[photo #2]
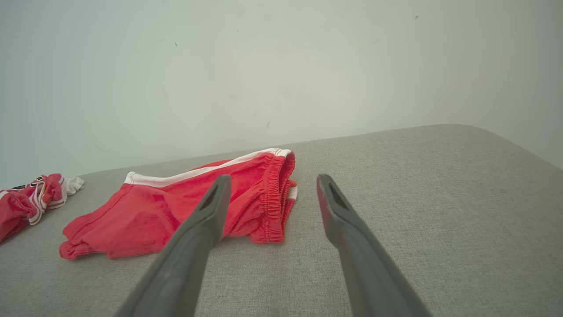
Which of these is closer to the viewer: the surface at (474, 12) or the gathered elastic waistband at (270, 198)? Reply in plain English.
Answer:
In the depth comparison of the surface at (474, 12) and the gathered elastic waistband at (270, 198), the closer one is the gathered elastic waistband at (270, 198).
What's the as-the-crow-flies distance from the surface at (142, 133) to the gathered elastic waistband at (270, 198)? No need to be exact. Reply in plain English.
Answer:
The distance separating the surface at (142, 133) and the gathered elastic waistband at (270, 198) is roughly 0.61m.
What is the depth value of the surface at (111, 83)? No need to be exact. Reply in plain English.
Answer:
Measured from the camera, the surface at (111, 83) is 0.57m away.
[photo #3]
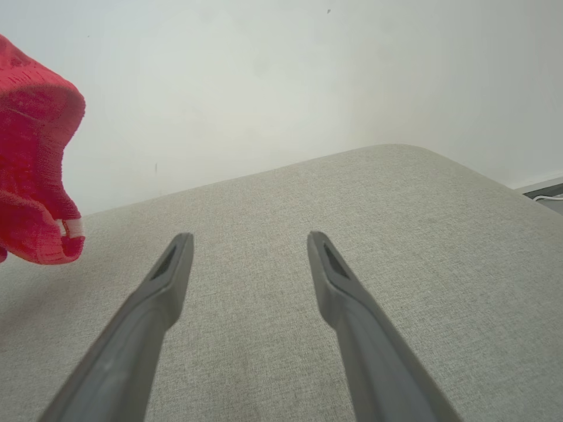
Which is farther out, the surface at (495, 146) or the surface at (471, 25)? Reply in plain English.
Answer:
Between the surface at (495, 146) and the surface at (471, 25), the more distant from the lens is the surface at (495, 146).
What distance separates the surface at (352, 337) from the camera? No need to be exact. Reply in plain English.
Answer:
Along the camera's viewing axis, the surface at (352, 337) is 0.07m out.
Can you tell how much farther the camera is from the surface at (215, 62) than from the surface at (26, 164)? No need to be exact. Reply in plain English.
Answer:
Measured from the camera, the surface at (215, 62) sits behind the surface at (26, 164) by 0.32m.
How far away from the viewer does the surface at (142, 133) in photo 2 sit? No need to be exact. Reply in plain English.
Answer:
The depth at the surface at (142, 133) in photo 2 is 0.63m.
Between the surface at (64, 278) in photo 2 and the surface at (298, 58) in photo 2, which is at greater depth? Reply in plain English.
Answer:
As for the surface at (64, 278) in photo 2 and the surface at (298, 58) in photo 2, the farther away is the surface at (298, 58) in photo 2.
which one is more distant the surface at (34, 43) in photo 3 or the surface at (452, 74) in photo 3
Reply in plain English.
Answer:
Of the surface at (34, 43) in photo 3 and the surface at (452, 74) in photo 3, the more distant from the viewpoint is the surface at (452, 74) in photo 3.
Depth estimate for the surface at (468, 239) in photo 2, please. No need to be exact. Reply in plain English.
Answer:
In camera coordinates, the surface at (468, 239) in photo 2 has a depth of 0.19m.
